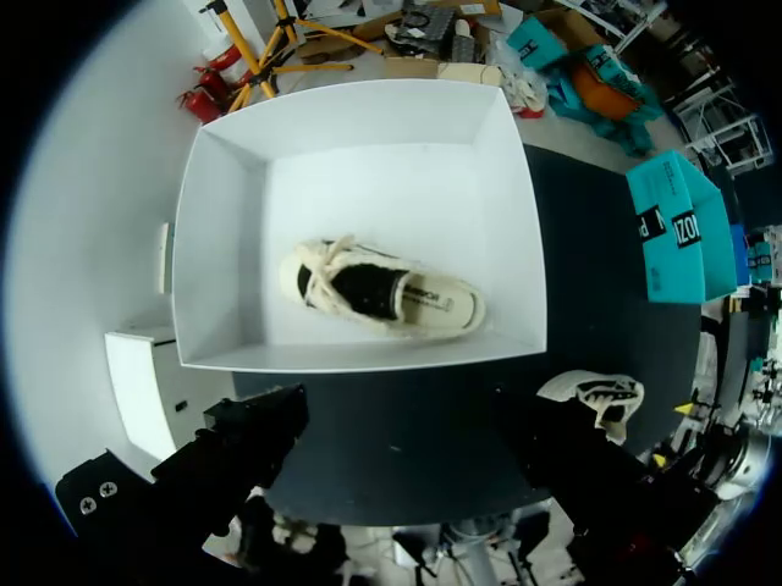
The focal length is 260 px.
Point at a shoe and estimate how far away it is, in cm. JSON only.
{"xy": [346, 280], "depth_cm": 28.0}
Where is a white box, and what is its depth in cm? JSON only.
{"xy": [408, 165], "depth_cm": 34.1}
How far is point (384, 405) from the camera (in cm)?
34.6
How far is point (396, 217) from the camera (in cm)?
34.2
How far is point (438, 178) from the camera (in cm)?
34.2
